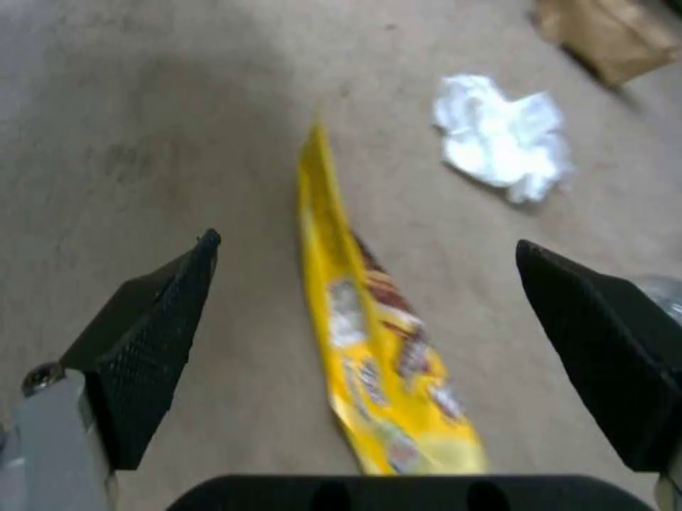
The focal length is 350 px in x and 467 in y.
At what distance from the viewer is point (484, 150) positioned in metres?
0.319

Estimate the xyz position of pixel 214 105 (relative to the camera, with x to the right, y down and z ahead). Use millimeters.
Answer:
(-97, -86, 261)

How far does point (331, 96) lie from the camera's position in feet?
0.996

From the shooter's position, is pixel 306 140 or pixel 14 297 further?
pixel 306 140

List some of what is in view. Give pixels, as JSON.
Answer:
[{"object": "yellow wrapper", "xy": [370, 341]}]

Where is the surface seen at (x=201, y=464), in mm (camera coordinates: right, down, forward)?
(-65, 72, 157)

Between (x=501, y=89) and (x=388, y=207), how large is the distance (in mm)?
235

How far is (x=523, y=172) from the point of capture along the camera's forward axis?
1.033 feet

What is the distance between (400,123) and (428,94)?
0.058 metres

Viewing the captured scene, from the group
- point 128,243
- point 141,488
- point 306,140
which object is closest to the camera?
point 141,488

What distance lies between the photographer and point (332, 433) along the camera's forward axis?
18.2 centimetres

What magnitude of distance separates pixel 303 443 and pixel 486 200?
221 mm

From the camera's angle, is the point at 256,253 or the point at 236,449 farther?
the point at 256,253

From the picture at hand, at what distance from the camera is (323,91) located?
0.995 ft

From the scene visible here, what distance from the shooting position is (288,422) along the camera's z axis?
0.176m

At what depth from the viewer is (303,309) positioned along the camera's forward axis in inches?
8.20

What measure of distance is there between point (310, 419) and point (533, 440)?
0.463 feet

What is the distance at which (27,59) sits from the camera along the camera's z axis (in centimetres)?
23.1
